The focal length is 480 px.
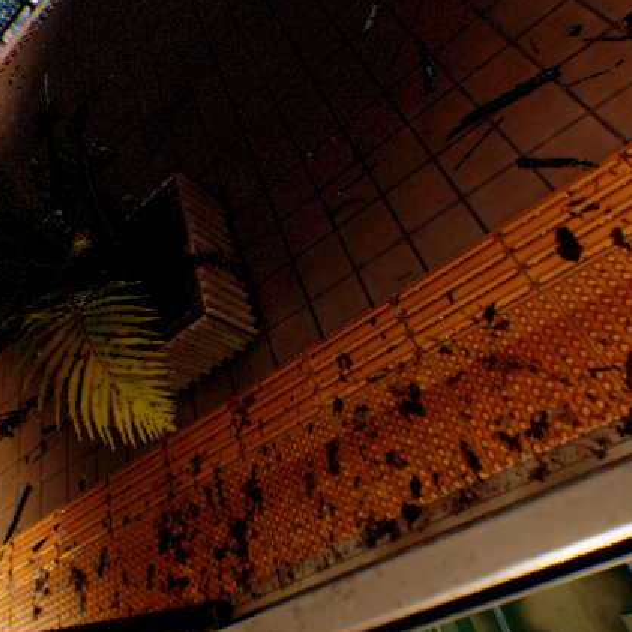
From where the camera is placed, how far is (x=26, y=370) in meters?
3.81

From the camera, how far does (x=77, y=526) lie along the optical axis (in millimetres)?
2833

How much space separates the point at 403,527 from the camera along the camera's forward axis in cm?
184

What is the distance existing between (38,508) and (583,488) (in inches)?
137

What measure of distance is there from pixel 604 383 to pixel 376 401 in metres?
0.82

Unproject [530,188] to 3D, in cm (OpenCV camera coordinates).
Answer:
(87, -52, 201)

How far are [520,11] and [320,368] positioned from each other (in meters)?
1.95

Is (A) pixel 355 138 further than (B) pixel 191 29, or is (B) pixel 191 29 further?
(B) pixel 191 29

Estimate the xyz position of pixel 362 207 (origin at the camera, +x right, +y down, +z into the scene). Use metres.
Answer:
(0.23, -0.55, 2.45)

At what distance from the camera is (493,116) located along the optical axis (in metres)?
2.21

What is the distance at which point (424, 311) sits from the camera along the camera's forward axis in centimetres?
207

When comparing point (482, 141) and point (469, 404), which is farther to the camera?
point (482, 141)

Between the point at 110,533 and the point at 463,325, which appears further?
the point at 110,533

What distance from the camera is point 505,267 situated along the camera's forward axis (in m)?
1.95

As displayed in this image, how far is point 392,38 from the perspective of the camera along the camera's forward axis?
273 centimetres

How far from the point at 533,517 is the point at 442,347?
4.50ft

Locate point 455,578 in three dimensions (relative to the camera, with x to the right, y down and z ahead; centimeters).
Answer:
(18, 35, 65)

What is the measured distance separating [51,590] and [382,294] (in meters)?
2.57

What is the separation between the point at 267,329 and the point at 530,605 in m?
7.78

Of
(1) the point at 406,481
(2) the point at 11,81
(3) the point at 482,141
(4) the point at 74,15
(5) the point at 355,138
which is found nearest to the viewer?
(1) the point at 406,481

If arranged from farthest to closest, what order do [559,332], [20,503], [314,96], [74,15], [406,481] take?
[74,15]
[20,503]
[314,96]
[406,481]
[559,332]

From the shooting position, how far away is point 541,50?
219 centimetres

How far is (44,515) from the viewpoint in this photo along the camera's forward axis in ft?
10.0
